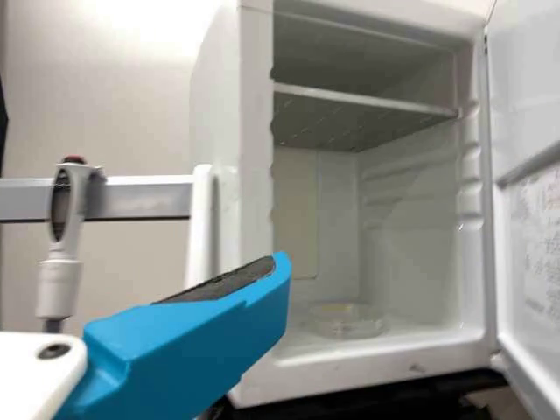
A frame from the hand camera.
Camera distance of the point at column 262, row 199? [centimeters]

35.6 centimeters.

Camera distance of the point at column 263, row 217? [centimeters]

35.5 centimeters.

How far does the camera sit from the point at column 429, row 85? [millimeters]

530 millimeters.

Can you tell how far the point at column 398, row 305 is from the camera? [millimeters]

572 millimeters.

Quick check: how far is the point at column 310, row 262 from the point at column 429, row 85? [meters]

0.316 meters.

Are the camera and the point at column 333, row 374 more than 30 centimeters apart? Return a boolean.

True

